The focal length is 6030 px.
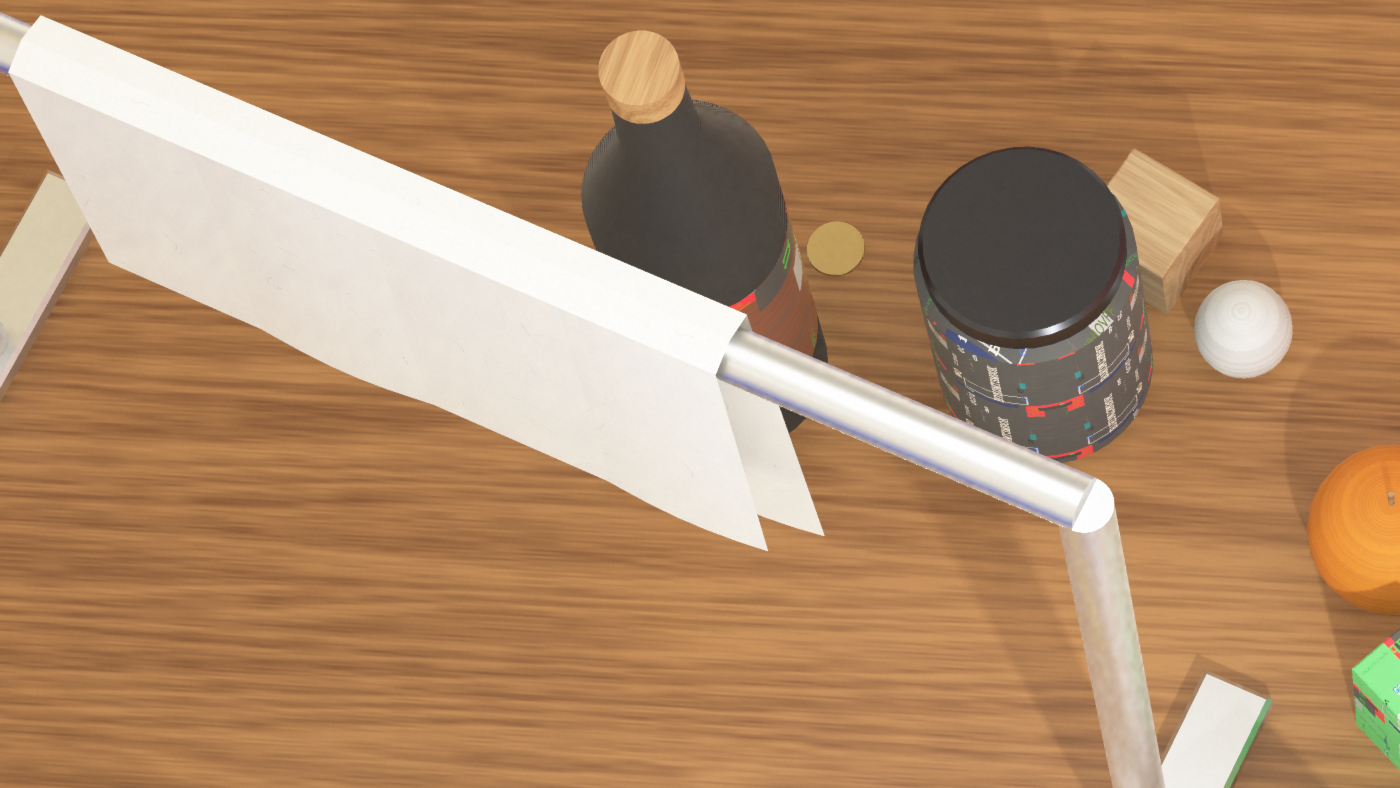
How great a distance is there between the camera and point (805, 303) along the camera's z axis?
240.7 cm

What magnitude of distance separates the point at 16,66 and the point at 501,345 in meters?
0.20

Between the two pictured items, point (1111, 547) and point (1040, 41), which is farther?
point (1040, 41)

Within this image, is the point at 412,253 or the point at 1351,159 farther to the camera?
the point at 1351,159

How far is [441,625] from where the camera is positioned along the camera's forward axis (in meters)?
2.46

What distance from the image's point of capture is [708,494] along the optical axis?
7.037 feet

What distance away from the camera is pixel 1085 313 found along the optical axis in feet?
7.64

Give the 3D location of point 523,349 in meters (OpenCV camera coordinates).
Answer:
(-0.061, -0.015, 2.100)

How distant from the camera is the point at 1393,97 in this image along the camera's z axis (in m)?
2.50

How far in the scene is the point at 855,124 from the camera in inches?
99.25

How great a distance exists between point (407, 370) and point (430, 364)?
0.02 meters

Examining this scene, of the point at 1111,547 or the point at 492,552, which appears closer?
the point at 1111,547

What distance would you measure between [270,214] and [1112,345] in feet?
1.35

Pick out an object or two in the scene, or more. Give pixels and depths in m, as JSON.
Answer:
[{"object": "coin", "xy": [835, 249], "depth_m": 2.499}, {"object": "block", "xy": [1166, 225], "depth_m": 2.442}]

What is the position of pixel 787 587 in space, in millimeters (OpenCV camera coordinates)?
(36, 79, 2451)

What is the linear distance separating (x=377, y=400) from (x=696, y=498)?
0.37m

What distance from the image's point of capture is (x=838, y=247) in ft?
8.20

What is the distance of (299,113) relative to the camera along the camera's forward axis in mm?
2555
